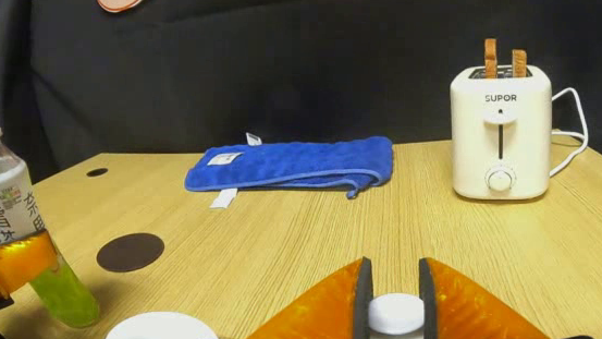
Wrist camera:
From the viewpoint of this photo, the surface at (342, 247) is 35.3 centimetres away.
Looking through the camera, the surface at (167, 86) is about 70.9 centimetres away.
Checking the surface at (462, 313) against the surface at (158, 300), the one with less depth is the surface at (462, 313).
In this image, the depth of the surface at (458, 61) is roughly 49.9 centimetres.
Straight-line distance, the surface at (342, 247) to the surface at (462, 313): 25.5 centimetres.
In this image, the depth of the surface at (519, 215) is roughly 32.1 centimetres.
